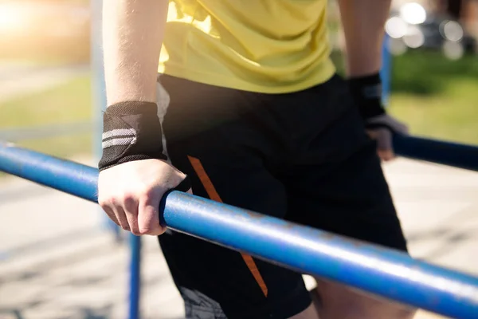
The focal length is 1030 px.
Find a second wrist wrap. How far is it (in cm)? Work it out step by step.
Location: (367, 95)
Endpoints: (362, 76), (374, 116)
Apparent size = √((374 − 362)² + (116 − 76)²) = 42 px
Physical size ≈ 7.3 cm
Distance from the camera = focal length × physical size ÷ apparent size = 1030 × 7.3 ÷ 42 = 179.0 cm
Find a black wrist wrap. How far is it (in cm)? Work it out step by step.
Location: (131, 134)
Endpoints: (99, 170), (156, 105)
Apparent size = √((156 − 99)² + (170 − 105)²) = 86 px
Physical size ≈ 11.0 cm
Distance from the camera = focal length × physical size ÷ apparent size = 1030 × 11.0 ÷ 86 = 131.7 cm
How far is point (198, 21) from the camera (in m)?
1.466
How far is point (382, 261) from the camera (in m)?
1.076
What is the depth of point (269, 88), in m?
1.503
